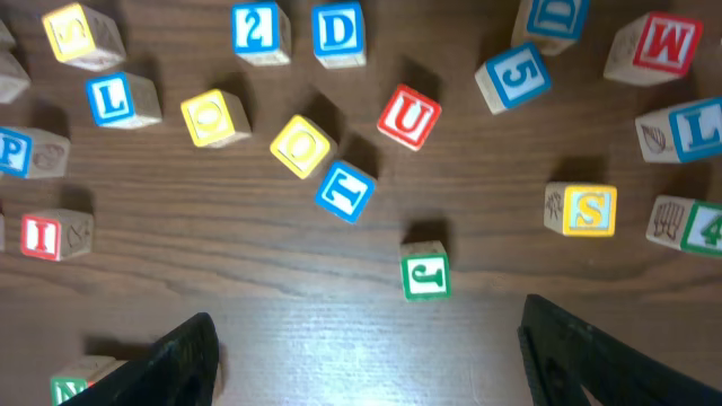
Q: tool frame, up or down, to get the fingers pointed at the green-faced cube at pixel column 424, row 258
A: down
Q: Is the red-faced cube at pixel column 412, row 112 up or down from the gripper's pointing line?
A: up
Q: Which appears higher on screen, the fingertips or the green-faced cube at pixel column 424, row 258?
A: The green-faced cube at pixel column 424, row 258.
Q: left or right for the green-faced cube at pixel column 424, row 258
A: right
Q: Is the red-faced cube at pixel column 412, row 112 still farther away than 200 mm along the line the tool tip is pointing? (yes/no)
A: No.
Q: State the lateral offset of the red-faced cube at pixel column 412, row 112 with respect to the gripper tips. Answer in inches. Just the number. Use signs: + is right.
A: +1.3
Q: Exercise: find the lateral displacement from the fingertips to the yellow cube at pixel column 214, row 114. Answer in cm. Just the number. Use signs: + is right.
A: -9.3
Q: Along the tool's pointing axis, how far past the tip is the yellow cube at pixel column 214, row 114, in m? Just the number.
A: 0.166
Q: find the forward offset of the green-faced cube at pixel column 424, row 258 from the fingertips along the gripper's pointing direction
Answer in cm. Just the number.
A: 12.5
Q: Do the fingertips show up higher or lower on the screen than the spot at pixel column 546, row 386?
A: Higher.
